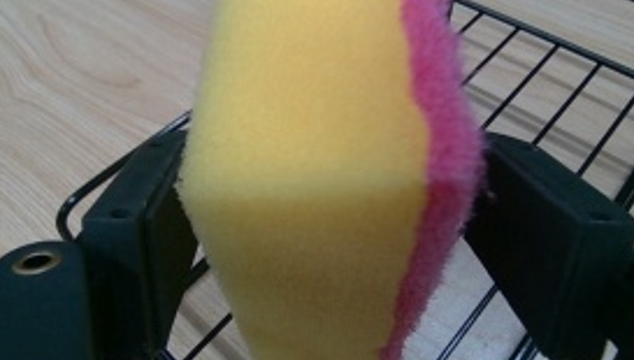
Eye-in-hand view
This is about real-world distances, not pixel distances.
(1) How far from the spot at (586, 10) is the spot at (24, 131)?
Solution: 300 mm
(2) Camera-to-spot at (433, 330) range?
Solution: 183 mm
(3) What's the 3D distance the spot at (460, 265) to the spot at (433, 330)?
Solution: 28 mm
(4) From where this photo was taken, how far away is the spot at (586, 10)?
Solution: 272 mm
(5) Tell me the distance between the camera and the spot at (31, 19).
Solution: 296 mm
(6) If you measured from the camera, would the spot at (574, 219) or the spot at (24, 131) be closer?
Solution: the spot at (574, 219)
